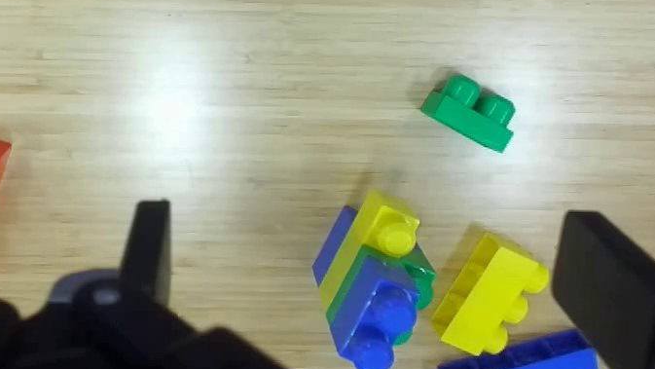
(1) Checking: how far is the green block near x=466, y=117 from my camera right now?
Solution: The depth of the green block near x=466, y=117 is 54.9 cm.
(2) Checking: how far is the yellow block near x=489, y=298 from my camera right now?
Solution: The depth of the yellow block near x=489, y=298 is 60.9 cm.
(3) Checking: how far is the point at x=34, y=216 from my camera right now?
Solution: The depth of the point at x=34, y=216 is 56.3 cm.
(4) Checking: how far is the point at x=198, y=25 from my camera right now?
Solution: The depth of the point at x=198, y=25 is 52.9 cm.
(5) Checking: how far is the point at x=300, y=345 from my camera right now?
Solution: The depth of the point at x=300, y=345 is 63.9 cm.
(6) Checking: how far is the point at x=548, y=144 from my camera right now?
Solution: The depth of the point at x=548, y=144 is 60.6 cm.
